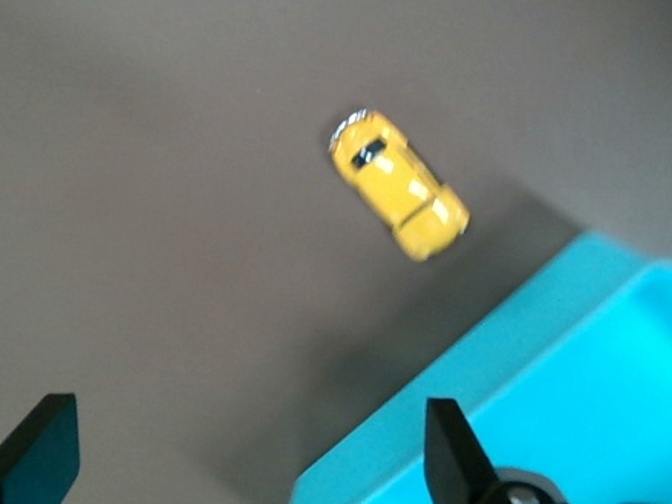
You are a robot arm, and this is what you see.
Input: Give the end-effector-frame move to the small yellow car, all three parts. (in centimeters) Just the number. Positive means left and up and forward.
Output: [-10, 2, 23]
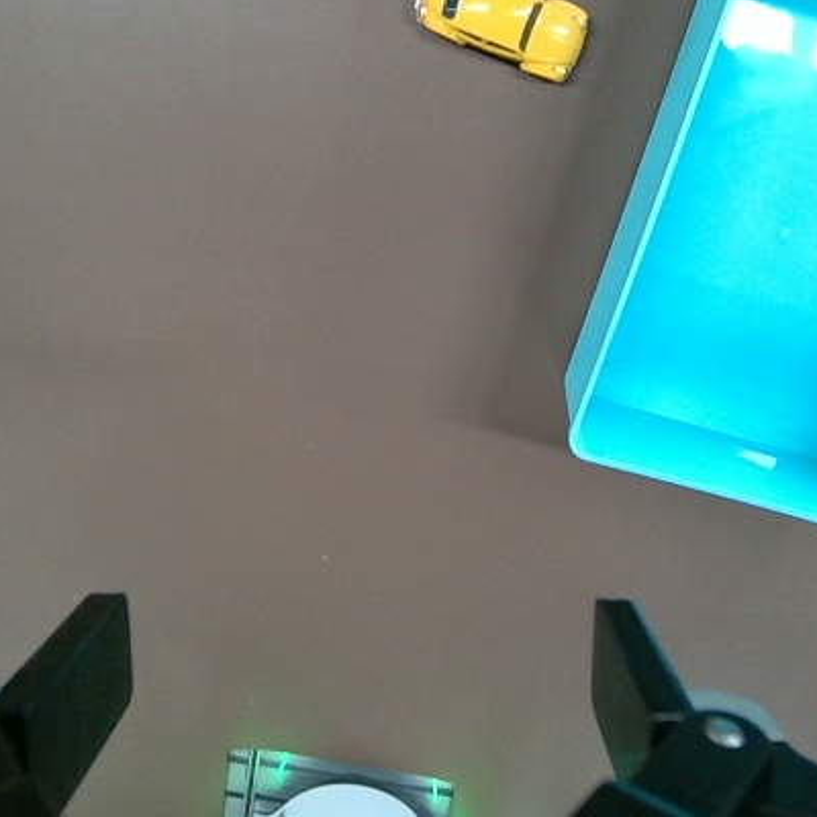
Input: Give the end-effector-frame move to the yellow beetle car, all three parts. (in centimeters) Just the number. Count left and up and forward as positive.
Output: [-5, 22, 36]
